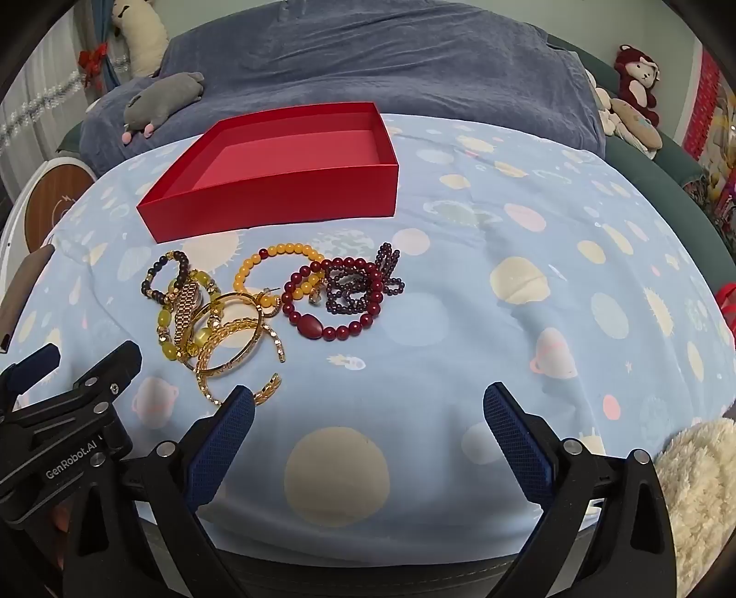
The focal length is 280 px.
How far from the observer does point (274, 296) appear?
0.182m

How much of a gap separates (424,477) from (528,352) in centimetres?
9.4

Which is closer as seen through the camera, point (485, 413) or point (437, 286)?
point (485, 413)

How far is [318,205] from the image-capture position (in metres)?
0.220

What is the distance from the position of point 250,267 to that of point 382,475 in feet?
0.550

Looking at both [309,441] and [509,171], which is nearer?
[309,441]

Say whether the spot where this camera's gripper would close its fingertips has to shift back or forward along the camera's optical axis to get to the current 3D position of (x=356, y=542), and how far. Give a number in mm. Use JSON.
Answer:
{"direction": "back", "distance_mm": 28}

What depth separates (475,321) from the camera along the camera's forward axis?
0.171m

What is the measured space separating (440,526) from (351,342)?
0.375 ft

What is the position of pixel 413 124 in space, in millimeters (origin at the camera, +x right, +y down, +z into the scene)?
(74, -313, 405)

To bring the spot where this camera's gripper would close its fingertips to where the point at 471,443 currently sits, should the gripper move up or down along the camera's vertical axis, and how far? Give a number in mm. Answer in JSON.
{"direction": "down", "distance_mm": 33}

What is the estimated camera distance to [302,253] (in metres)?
0.211

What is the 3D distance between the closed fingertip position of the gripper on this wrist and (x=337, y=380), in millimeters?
30

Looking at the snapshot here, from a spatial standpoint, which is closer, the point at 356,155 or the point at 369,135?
the point at 356,155

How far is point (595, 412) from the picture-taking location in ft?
0.433

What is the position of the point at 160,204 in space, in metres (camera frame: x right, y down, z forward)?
(-0.185, -0.093, 0.189)

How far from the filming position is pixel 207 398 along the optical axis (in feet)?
0.458

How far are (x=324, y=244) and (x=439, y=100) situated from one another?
87.4cm

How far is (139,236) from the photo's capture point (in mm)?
235

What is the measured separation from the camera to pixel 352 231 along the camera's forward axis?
22.4 centimetres

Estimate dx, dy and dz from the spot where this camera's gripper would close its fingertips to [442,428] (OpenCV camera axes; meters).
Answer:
(0.037, 0.025, 0.006)

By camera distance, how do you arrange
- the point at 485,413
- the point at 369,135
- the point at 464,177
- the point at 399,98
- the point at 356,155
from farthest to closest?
1. the point at 399,98
2. the point at 369,135
3. the point at 356,155
4. the point at 464,177
5. the point at 485,413

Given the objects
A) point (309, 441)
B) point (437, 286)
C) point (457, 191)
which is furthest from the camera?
point (457, 191)

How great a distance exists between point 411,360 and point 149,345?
183 millimetres

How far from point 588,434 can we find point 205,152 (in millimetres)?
485

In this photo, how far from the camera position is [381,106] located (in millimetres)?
743

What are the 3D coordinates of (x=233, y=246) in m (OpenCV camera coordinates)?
(-0.114, -0.053, 0.217)
